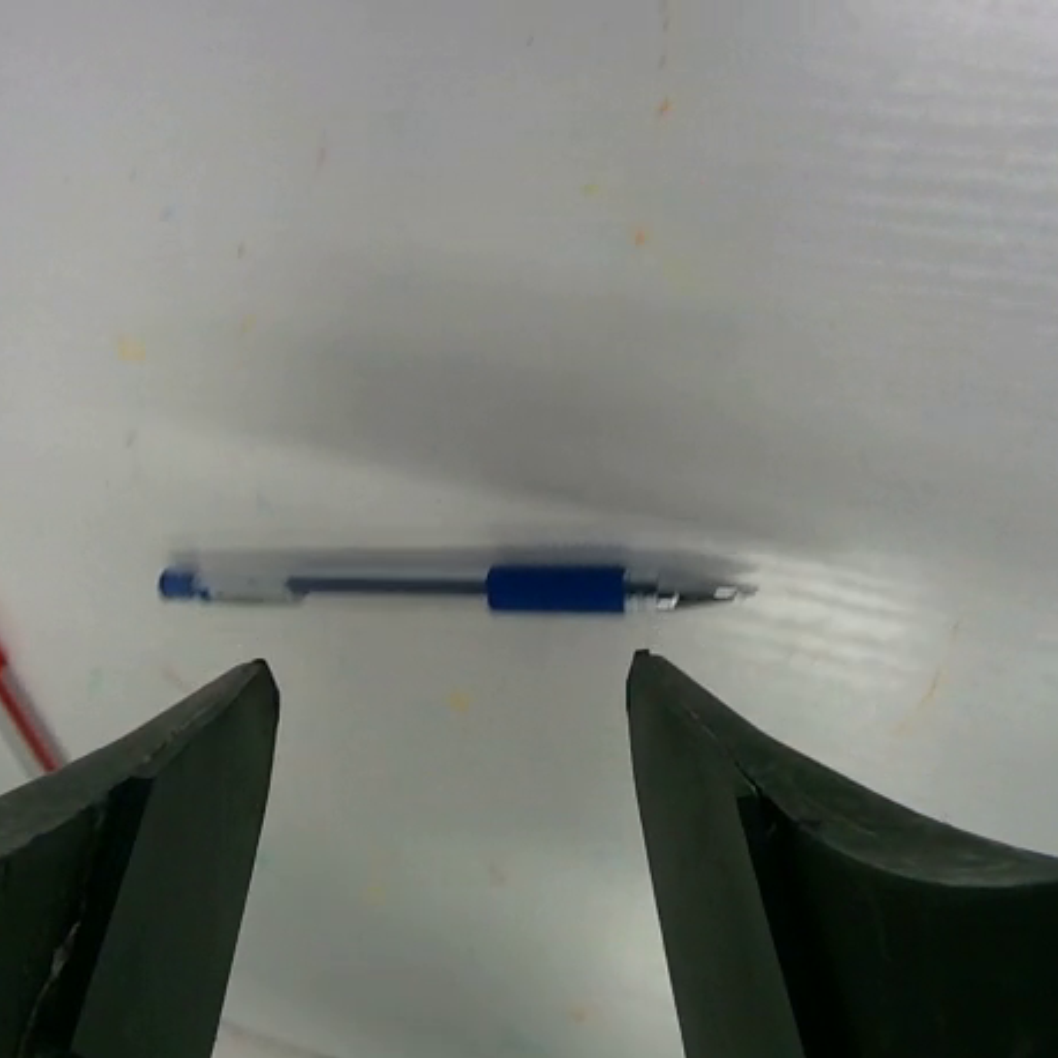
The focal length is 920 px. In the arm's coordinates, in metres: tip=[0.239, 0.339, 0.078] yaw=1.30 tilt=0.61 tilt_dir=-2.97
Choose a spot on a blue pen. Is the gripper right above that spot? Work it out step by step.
Blue pen: pixel (520, 587)
Going straight down, the gripper lands at: (526, 577)
Error right in the image ≈ -0.001 m
Error up in the image ≈ -0.002 m
Image right, in the arm's axes = (cos(yaw), sin(yaw)) = (cos(1.30), sin(1.30)) = (0.267, 0.964)
Image up, in the arm's axes = (-sin(yaw), cos(yaw)) = (-0.964, 0.267)
Move = error right * image right + error up * image up = -0.001 * (0.267, 0.964) + (-0.002) * (-0.964, 0.267) = (0.002, -0.001) m
New position = tip + move = (0.239, 0.339) + (0.002, -0.001) = (0.241, 0.338) m
Length of the move = sqrt(0.002^2 + (-0.001)^2) = 0.002 m
Lined up (within 0.02 m)? 0.002 < 0.02, so yes
